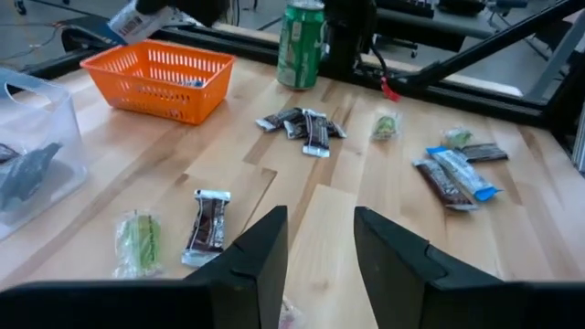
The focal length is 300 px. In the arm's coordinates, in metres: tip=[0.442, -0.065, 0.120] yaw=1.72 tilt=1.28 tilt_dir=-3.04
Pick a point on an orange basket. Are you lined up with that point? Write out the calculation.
Orange basket: at (156, 83)
Where the gripper would land if it went straight down: below the picture
Error right in the picture ≈ -0.156 m
Error up in the picture ≈ 0.243 m
Picture right, in the arm's axes = (cos(yaw), sin(yaw)) = (cos(1.72), sin(1.72)) = (-0.149, 0.989)
Picture up, in the arm's axes = (-sin(yaw), cos(yaw)) = (-0.989, -0.149)
Move = error right × picture right + error up × picture up = -0.156 × (-0.149, 0.989) + 0.243 × (-0.989, -0.149) = (-0.217, -0.190) m
Goal = tip + move = (0.442, -0.065) + (-0.217, -0.190) = (0.225, -0.255) m
Distance to move = √((-0.217)² + (-0.190)²) = 0.288 m
Lined up (within 0.02 m)? 0.288 ≥ 0.02, so no
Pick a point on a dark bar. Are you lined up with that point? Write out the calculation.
Dark bar: at (208, 224)
Where the gripper would land if it went straight down: below the picture
Error right in the picture ≈ -0.064 m
Error up in the picture ≈ 0.088 m
Picture right, in the arm's axes = (cos(yaw), sin(yaw)) = (cos(1.72), sin(1.72)) = (-0.149, 0.989)
Picture up, in the arm's axes = (-sin(yaw), cos(yaw)) = (-0.989, -0.149)
Move = error right × picture right + error up × picture up = -0.064 × (-0.149, 0.989) + 0.088 × (-0.989, -0.149) = (-0.077, -0.076) m
Goal = tip + move = (0.442, -0.065) + (-0.077, -0.076) = (0.365, -0.141) m
Distance to move = √((-0.077)² + (-0.076)²) = 0.108 m
Lined up (within 0.02 m)? 0.108 ≥ 0.02, so no
